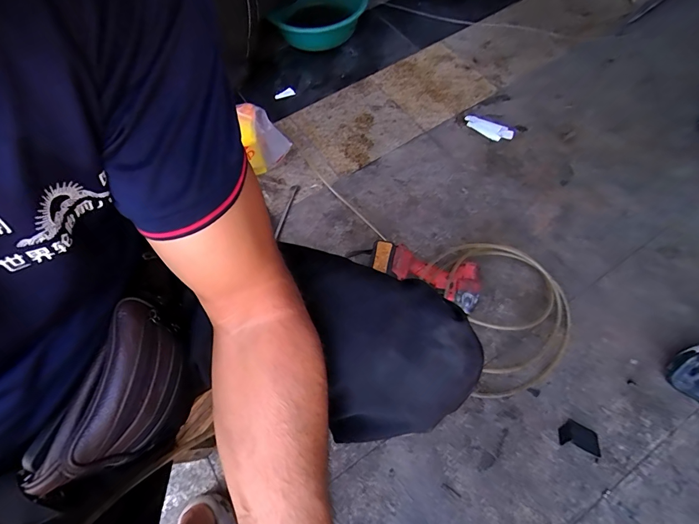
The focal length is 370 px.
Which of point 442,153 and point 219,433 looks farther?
point 442,153

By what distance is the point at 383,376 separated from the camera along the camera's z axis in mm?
311

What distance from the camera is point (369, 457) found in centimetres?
73.6

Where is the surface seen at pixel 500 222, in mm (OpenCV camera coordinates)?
(388, -102, 950)

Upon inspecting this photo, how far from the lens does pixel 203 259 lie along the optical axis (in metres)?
0.250

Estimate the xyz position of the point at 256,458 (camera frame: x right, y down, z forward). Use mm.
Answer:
(-71, 151, 283)

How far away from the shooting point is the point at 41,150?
0.563ft

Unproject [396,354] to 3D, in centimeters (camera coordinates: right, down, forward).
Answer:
(4.0, 7.8, 31.1)

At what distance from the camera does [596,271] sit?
894 millimetres

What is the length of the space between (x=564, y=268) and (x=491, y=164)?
34.8cm

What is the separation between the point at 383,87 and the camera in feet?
3.758

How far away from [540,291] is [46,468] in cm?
89.8

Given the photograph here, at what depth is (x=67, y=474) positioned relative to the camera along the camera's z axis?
0.305 meters

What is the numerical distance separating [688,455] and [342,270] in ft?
2.776

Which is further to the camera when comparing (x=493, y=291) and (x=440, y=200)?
(x=440, y=200)

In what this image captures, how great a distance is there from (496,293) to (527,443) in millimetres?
320

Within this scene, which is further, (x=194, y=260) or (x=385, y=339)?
(x=385, y=339)

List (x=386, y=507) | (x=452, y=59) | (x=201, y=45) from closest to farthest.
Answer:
(x=201, y=45) < (x=386, y=507) < (x=452, y=59)

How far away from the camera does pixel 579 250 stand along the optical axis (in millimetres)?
929

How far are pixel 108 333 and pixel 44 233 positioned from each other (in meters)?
0.161

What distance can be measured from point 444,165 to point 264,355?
88.2 cm

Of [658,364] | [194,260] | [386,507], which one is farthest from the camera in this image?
[658,364]

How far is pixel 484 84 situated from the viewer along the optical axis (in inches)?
46.21
